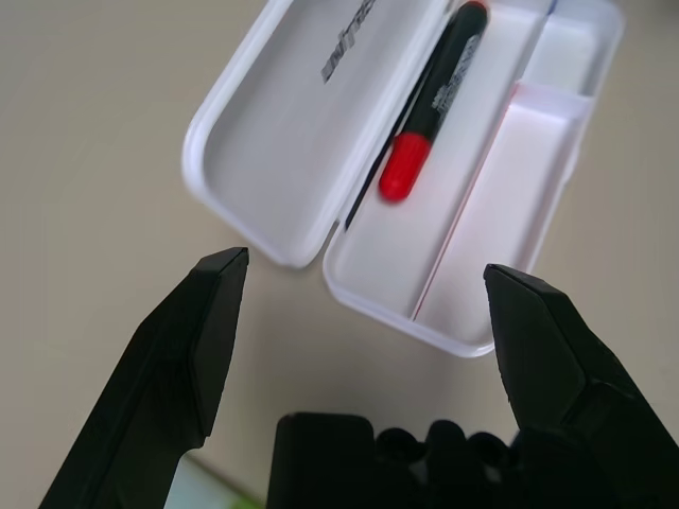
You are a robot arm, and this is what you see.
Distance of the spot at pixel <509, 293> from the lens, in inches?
4.1 in.
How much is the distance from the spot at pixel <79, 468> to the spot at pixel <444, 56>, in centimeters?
22.9 cm.
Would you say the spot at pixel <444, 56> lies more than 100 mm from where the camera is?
Yes.
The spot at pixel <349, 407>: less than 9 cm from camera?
No.
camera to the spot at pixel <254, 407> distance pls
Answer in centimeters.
19.2 cm.
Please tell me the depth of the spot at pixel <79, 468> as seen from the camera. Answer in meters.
0.060 m.
